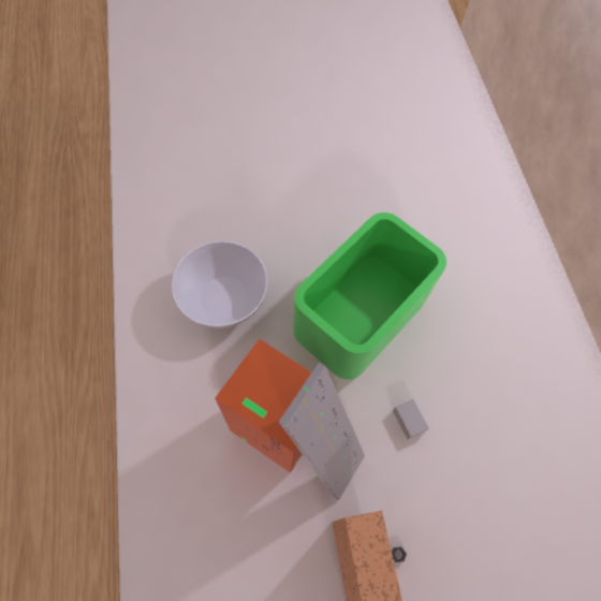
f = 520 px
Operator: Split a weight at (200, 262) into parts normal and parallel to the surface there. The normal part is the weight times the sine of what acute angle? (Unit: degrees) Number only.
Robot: 30
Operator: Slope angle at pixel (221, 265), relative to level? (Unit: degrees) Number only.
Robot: 49
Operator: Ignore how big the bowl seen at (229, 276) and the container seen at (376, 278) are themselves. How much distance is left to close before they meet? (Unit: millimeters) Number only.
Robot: 36
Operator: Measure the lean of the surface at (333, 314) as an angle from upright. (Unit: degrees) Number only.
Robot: 90
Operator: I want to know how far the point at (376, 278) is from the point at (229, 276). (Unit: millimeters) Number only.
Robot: 177
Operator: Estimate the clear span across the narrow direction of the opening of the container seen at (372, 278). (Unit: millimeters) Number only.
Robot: 80
